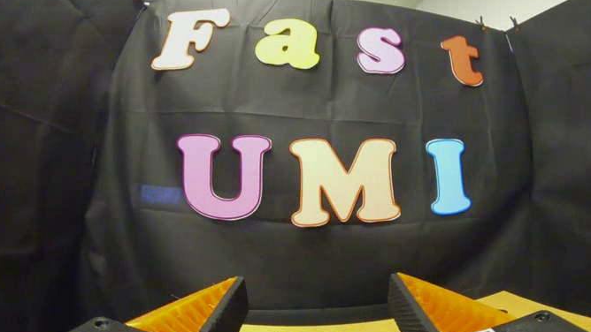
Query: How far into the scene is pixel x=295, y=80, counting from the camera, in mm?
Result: In camera coordinates, pixel x=295, y=80 has a depth of 885 millimetres.
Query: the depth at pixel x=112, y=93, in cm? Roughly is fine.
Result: Pixel x=112, y=93 appears at a camera distance of 83 centimetres.
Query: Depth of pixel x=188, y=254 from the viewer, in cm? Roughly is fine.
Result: The camera sees pixel x=188, y=254 at a depth of 79 centimetres.
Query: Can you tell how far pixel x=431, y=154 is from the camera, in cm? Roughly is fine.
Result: The range from the camera to pixel x=431, y=154 is 87 centimetres.
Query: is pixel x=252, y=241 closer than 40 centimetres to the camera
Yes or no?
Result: No.
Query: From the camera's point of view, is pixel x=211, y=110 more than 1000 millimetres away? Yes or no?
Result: No.
